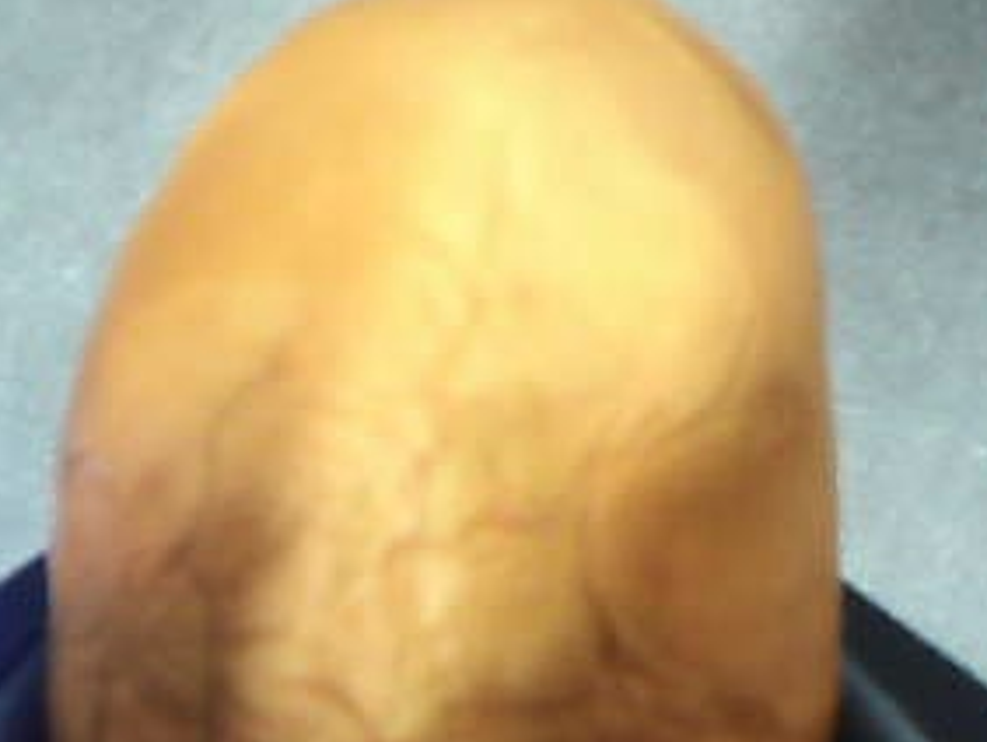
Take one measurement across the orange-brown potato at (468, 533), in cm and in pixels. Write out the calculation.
Actual size ~ 4.7 cm
Edge pixels: (61, 533), (834, 533)
Apparent size = 834 - 61 = 773 px
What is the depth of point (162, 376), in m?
0.09
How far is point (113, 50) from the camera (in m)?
0.30
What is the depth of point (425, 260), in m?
0.09
